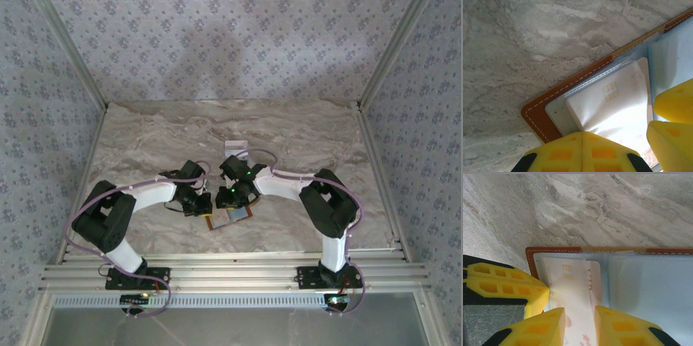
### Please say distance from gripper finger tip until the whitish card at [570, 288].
0.8 inches.

